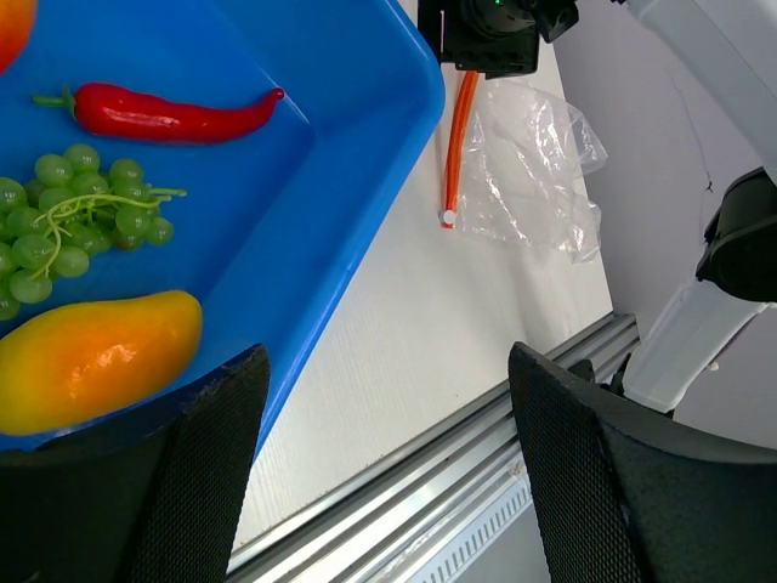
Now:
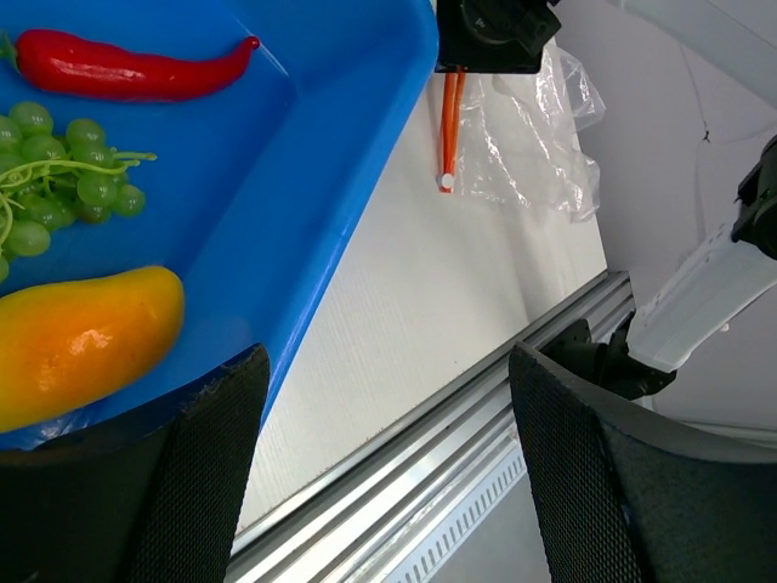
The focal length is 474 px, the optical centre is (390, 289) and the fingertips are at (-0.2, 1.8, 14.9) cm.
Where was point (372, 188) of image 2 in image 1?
[378, 227]
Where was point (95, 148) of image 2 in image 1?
[134, 184]
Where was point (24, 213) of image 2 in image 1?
[70, 239]
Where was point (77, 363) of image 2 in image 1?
[104, 374]
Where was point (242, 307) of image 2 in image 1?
[253, 330]
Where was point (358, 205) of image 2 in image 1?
[364, 242]
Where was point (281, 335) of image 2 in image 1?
[286, 357]
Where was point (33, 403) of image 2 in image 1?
[63, 408]
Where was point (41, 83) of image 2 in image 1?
[93, 128]
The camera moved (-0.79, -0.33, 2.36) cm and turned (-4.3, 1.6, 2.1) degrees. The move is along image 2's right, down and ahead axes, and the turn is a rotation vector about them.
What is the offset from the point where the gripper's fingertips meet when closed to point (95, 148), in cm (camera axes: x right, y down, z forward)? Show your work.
Match in image 1: (134, 184)
Lens distortion: small
With the camera's turn undone = (134, 184) rotated by (4.3, -1.6, -2.1) degrees = (107, 154)
Disparity in x = 107 - 95 = 12 px
Pixels from centre = 107 - 390 = -283 px
Depth = (focal length · move right - pixels from centre · move ahead) / disparity = (474 · (-0.79) - (-283) · 2.36) / 12 = (-374.46 - (-667.88)) / 12 = 293.42 / 12 = 24.5 cm
Right of the camera = (x - centre x) · depth / focal length = (95 - 390) · 24.5 / 474 = -15.2 cm
Down from the camera = (y - centre y) · depth / focal length = (148 - 289) · 24.5 / 474 = -7.3 cm
From the fingertips = (right, down, depth) - fingertips = (-15.2, -7.3, 24.5) - (-0.2, 1.8, 14.9) = (-15.0, -9.1, 9.6) cm
Between the fingers? no
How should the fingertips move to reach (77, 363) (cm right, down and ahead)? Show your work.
Match in image 1: (104, 374)
Lens distortion: small
With the camera's turn undone = (104, 374) rotated by (4.3, -1.6, -2.1) degrees = (92, 350)
Disparity in x = 92 - 77 = 15 px
Pixels from centre = 92 - 390 = -298 px
Depth = (focal length · move right - pixels from centre · move ahead) / disparity = (474 · (-0.79) - (-298) · 2.36) / 15 = (-374.46 - (-703.28)) / 15 = 328.82 / 15 = 21.9 cm
Right of the camera ≈ -14.6 cm
Down from the camera ≈ 3.5 cm
From the fingertips = (right, down, depth) - fingertips = (-14.6, 3.5, 21.9) - (-0.2, 1.8, 14.9) = (-14.4, 1.7, 7.0) cm
Between the fingers? no
